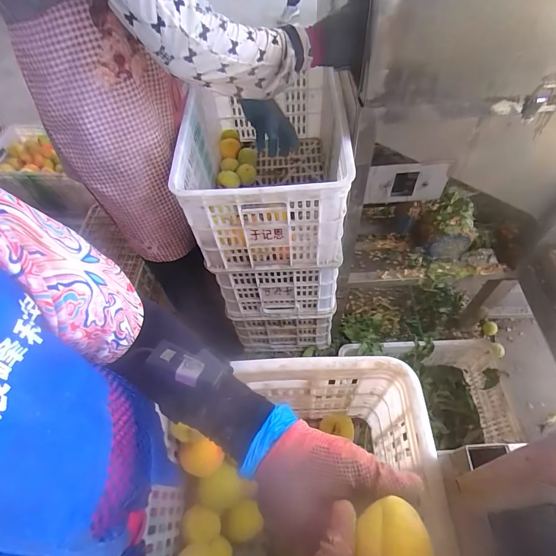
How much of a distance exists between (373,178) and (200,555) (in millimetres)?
774

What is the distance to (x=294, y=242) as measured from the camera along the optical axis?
771 mm

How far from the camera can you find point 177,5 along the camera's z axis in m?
0.457

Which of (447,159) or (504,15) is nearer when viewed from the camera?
(504,15)

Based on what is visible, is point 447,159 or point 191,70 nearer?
point 191,70

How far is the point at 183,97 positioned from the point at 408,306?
1241mm

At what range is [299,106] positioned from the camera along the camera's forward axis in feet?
3.294

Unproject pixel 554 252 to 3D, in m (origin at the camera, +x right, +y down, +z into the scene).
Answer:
(0.862, -0.079, 1.089)

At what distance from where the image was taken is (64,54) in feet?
1.857

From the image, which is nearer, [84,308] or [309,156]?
[84,308]

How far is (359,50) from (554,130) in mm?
465

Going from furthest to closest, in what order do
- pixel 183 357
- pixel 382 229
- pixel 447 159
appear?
pixel 382 229, pixel 447 159, pixel 183 357

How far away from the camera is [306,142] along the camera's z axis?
1089mm

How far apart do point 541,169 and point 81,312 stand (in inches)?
39.53

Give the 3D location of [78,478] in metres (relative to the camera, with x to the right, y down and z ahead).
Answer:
(-0.120, 0.121, 0.211)

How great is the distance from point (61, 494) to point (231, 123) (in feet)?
3.293

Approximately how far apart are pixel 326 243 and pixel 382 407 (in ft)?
1.201

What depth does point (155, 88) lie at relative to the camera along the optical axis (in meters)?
0.659

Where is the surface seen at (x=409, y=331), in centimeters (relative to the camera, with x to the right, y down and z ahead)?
(54.8, 22.5, 146.0)

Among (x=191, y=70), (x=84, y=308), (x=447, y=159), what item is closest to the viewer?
(x=84, y=308)

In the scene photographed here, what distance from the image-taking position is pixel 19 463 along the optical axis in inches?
7.21

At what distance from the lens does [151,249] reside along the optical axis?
848 millimetres

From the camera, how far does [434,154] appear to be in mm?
770
